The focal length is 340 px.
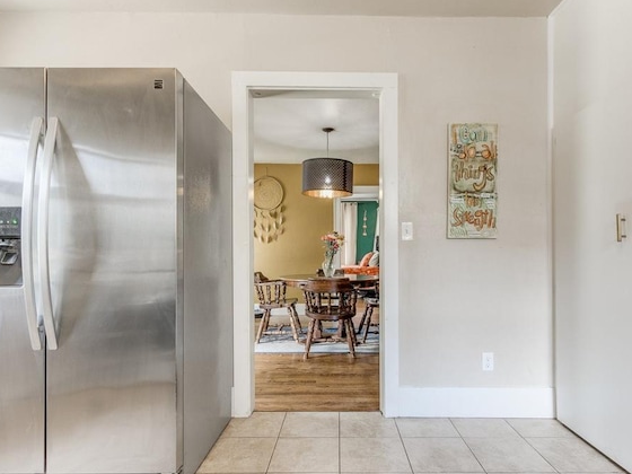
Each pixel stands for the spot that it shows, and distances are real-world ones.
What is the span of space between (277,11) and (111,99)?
1297 millimetres

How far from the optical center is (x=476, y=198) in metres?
2.22

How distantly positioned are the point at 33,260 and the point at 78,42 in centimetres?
163

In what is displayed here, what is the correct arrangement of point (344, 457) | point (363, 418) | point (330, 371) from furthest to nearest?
point (330, 371) > point (363, 418) > point (344, 457)

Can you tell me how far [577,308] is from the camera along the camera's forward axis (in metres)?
1.97

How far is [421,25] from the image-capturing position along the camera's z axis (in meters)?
2.27

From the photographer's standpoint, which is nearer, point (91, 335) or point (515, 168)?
point (91, 335)

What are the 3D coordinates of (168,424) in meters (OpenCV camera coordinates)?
(-0.61, 0.78, 1.38)

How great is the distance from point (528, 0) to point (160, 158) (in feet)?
7.54

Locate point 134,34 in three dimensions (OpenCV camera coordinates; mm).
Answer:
(-1150, -1281, 2196)

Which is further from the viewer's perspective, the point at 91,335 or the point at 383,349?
the point at 383,349

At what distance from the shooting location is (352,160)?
18.7 feet

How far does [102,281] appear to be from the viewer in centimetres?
138

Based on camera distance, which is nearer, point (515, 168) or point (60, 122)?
point (60, 122)

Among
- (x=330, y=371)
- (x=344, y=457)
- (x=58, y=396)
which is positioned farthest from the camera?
(x=330, y=371)

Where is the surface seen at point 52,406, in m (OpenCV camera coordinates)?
(-1.08, 0.70, 1.36)

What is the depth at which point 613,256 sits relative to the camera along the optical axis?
1.72m

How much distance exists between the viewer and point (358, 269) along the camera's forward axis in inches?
203

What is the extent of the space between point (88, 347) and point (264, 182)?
468 cm

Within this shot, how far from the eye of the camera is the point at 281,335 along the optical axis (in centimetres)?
429

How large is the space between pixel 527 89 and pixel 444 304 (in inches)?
57.9

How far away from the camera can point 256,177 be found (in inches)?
233

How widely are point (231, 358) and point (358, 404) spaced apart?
0.94 metres
